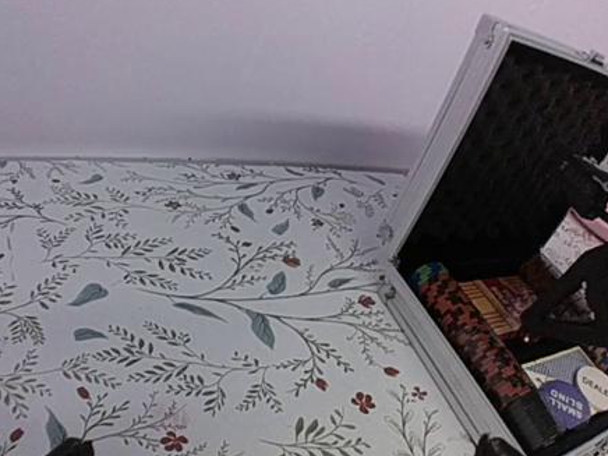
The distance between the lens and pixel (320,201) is 51.1 centimetres.
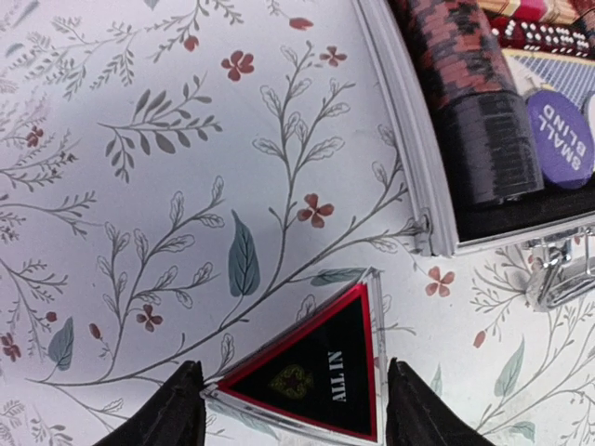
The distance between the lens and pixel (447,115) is 10.0 centimetres.
